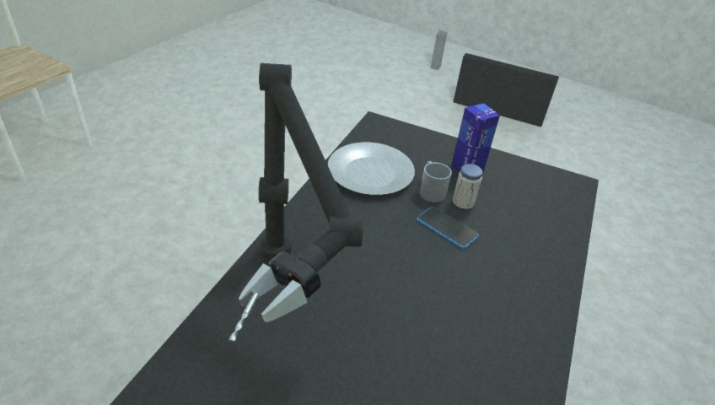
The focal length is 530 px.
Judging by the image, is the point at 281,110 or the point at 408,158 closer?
the point at 281,110

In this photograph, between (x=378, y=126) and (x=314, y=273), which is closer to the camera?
(x=314, y=273)

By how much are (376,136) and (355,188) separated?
0.305 metres

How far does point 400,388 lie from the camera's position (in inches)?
40.98

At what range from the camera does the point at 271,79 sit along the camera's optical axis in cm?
106.5

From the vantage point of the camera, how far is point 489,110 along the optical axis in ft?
4.914

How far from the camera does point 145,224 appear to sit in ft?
8.089

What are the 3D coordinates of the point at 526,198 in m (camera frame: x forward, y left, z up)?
(1.531, -0.488, 0.011)

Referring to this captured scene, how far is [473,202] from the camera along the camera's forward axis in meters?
1.460

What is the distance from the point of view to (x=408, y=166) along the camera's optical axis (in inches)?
62.02

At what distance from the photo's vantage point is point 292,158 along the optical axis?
294.7 cm

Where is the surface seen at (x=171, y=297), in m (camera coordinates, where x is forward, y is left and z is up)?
(2.157, 0.756, -0.386)

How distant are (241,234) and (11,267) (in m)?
0.947

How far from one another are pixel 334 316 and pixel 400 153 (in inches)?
25.06

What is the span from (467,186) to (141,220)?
1689mm

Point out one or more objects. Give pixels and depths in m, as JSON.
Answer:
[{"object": "phone", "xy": [448, 227], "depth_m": 1.398}, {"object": "jar", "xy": [467, 186], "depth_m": 1.416}, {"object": "mug", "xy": [432, 185], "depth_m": 1.450}]

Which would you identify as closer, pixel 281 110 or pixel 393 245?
pixel 281 110

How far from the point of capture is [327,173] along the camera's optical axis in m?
1.015
